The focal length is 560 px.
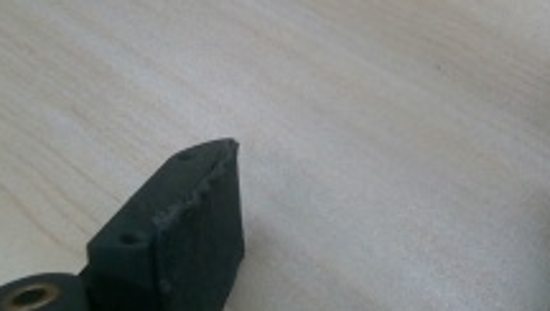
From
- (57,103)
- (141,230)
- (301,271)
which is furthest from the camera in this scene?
(57,103)

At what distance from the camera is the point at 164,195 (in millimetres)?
77

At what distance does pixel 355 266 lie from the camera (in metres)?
0.109

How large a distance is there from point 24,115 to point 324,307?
8.1 cm

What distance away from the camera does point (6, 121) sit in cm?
13.6

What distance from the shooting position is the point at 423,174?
0.114m

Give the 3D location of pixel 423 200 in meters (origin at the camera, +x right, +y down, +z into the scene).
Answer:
(0.031, 0.009, 0.112)

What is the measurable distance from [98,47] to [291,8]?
0.048 m

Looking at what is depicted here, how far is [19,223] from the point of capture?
0.407 ft

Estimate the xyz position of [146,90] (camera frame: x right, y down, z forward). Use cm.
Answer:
(-2.9, -1.5, 13.4)

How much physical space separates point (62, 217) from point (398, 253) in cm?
7.0

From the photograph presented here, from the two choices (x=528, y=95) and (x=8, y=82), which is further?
(x=8, y=82)

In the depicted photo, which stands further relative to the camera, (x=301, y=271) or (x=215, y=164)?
(x=301, y=271)

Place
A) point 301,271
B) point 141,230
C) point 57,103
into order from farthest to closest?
point 57,103 > point 301,271 > point 141,230

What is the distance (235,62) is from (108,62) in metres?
0.031

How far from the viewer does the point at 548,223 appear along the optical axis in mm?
106

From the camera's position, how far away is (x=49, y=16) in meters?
0.148

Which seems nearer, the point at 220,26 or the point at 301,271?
the point at 301,271

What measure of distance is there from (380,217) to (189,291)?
0.164ft

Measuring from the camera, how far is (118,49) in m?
0.140

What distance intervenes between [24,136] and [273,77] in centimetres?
5.7

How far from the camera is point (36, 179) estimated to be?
12.8cm

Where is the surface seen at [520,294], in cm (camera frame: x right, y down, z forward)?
(4.7, 2.7, 10.1)
